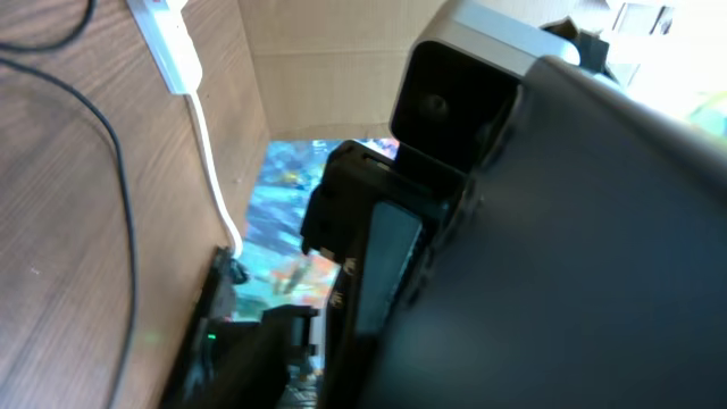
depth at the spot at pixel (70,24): 302 mm
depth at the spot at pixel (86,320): 309 mm
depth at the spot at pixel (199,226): 514 mm
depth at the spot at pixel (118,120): 356 mm
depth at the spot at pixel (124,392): 351 mm
